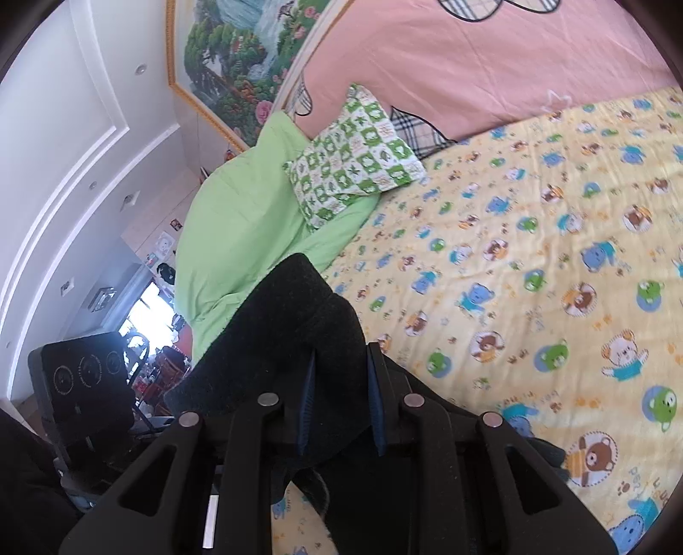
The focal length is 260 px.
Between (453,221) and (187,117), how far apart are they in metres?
2.284

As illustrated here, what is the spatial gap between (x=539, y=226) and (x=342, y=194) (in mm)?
445

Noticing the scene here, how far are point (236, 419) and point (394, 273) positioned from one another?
330 mm

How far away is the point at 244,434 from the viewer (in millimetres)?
63

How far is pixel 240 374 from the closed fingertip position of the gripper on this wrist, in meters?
0.057

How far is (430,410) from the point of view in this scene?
0.233ft

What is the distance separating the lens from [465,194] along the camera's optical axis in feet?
1.139

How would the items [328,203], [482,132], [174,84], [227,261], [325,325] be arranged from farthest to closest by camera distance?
1. [174,84]
2. [227,261]
3. [328,203]
4. [482,132]
5. [325,325]

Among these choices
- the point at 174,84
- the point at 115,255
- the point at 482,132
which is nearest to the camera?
the point at 482,132

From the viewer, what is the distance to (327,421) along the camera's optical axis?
0.121 meters

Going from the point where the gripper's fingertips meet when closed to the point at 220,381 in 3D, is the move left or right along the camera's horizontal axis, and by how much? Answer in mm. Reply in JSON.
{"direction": "left", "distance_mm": 68}

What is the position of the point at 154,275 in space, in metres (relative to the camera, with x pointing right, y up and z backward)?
(-2.291, 0.070, -2.691)

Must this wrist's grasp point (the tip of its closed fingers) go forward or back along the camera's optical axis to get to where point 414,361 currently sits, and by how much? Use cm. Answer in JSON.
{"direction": "forward", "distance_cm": 11.2}

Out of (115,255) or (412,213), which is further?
(115,255)

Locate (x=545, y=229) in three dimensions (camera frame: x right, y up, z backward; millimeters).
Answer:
(211, 53, -202)

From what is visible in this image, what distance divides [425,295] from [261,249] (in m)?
0.586

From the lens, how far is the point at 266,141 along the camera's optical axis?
0.716m

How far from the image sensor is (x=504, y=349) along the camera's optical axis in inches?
6.83

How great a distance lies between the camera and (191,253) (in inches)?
29.89

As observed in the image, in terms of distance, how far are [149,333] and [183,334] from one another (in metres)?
2.441

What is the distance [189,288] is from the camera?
2.506ft

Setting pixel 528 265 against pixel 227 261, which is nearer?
pixel 528 265

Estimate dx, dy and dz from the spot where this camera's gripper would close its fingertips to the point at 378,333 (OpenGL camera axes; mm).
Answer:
(48, -27, -187)

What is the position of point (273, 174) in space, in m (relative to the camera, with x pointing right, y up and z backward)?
(-0.195, 0.318, -0.724)

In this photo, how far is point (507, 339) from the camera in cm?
17.8

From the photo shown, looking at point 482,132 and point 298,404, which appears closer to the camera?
point 298,404

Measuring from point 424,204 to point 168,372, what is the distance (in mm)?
5164
